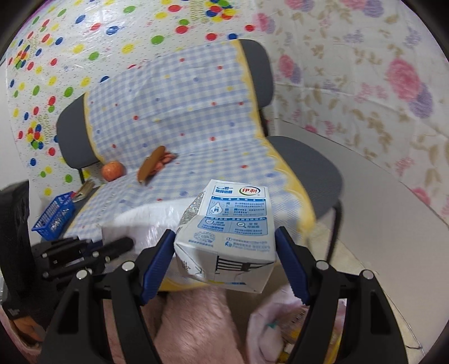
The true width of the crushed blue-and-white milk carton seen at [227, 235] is 6.7 centimetres.
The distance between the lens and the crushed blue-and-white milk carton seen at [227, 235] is 11.0 centimetres.
